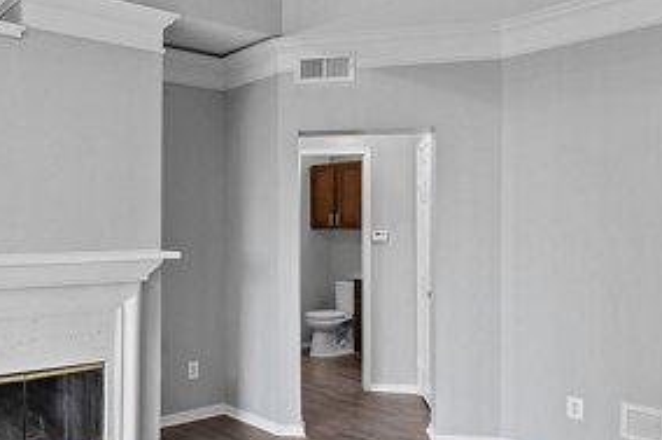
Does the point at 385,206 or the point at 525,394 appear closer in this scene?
the point at 525,394

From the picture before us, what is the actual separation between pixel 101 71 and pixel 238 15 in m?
1.01

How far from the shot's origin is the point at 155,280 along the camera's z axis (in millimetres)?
3918

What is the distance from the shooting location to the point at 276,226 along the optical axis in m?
4.57

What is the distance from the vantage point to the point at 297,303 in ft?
15.1

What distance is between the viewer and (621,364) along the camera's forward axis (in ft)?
13.3

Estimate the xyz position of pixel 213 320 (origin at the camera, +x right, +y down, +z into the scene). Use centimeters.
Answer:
(-87, 73, 485)

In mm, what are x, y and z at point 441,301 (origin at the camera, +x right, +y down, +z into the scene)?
(669, 522, 4549)

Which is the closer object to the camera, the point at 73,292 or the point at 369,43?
the point at 73,292

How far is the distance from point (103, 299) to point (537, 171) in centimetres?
267

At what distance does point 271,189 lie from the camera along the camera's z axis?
4.58m

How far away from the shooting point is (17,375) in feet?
10.6

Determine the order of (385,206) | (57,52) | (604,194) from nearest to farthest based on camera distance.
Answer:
(57,52) < (604,194) < (385,206)

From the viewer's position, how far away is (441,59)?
4481 mm

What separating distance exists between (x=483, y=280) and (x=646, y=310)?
889 millimetres

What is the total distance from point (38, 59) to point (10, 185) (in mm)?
678

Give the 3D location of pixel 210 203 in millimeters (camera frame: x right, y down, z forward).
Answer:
(-883, -118, 4838)

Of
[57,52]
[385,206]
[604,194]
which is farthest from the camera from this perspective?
[385,206]

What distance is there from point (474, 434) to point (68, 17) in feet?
11.5

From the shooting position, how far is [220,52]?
4741mm

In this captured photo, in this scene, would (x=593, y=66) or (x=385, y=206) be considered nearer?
(x=593, y=66)

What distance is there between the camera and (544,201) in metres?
4.34

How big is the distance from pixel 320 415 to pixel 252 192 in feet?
5.65
